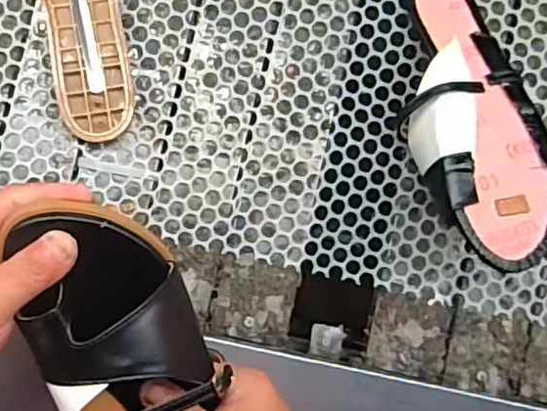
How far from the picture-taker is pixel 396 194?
0.52 metres

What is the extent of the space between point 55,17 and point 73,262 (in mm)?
243

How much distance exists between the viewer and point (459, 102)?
475 millimetres

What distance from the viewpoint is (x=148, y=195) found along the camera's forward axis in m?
0.47

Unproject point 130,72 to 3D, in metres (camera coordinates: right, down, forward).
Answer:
(-0.117, -0.108, 0.457)

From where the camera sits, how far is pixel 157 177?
18.45 inches

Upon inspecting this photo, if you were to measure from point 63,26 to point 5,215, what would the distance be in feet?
0.69

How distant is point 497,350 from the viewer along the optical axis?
536mm

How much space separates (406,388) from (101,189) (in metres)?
0.28

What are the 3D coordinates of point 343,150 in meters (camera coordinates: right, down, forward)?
(0.053, -0.047, 0.500)

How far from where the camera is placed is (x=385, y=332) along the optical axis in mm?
514

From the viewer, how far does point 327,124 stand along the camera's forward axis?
498mm

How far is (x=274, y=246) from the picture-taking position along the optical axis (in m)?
0.49

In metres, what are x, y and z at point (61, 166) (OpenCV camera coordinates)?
(-0.173, -0.032, 0.453)

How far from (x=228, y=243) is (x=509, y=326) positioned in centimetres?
24.4

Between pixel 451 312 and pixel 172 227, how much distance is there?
24.2 centimetres

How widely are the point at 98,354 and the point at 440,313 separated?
32.1 cm

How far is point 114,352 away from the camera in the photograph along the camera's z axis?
29.5cm
